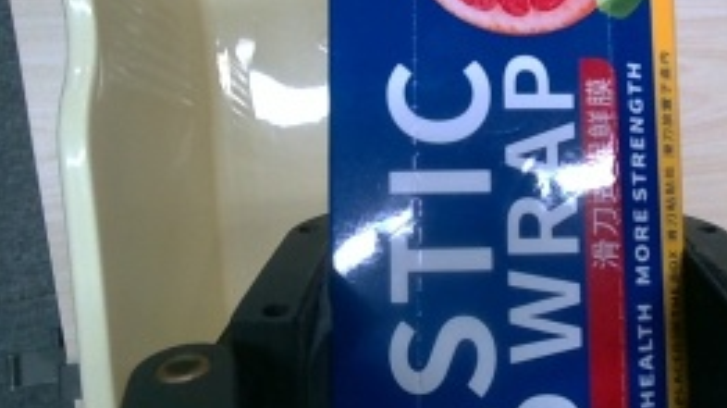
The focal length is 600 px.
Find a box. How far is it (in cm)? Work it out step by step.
Location: (498, 220)
Edge pixels: (332, 220), (684, 218)
Size in the image = sqrt((684 - 332)**2 + (220 - 218)**2) = 352 px
Real size ~ 5.1 cm
Distance from the camera = focal length * real size / size in the image = 600 * 5.1 / 352 = 8.7 cm
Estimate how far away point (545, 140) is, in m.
0.087
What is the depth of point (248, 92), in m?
0.351
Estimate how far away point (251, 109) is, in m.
0.352
